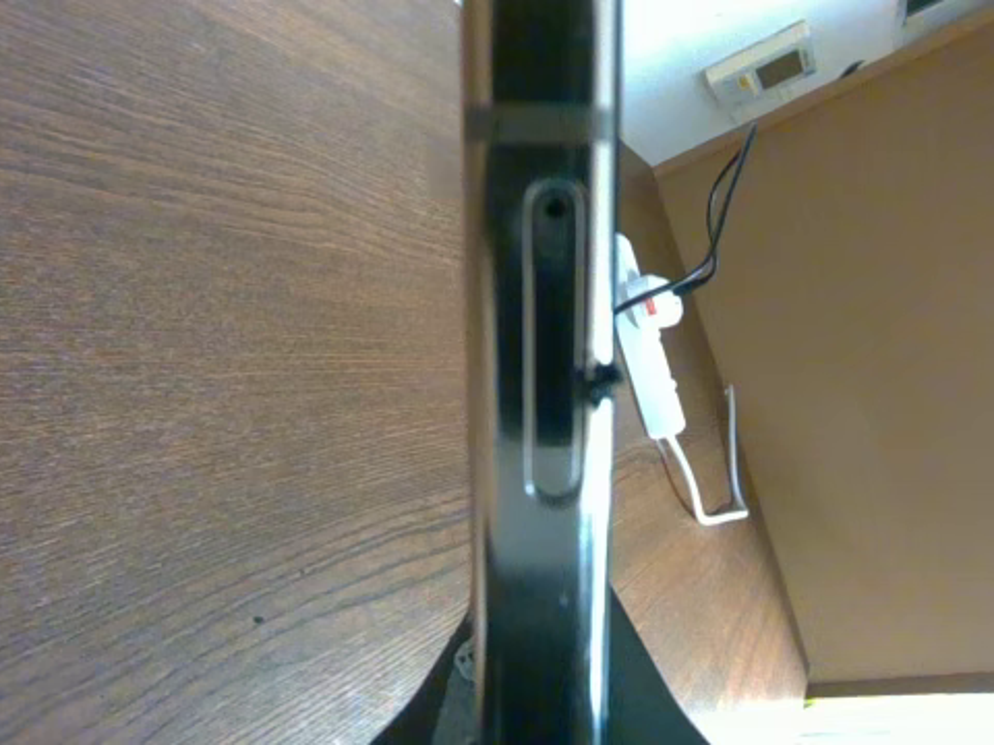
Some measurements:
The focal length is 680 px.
Query: Relative to the claw's center line in the wrist camera, how far up or down is the phone? Use cm. Use signs: + is down.
Result: -7.2
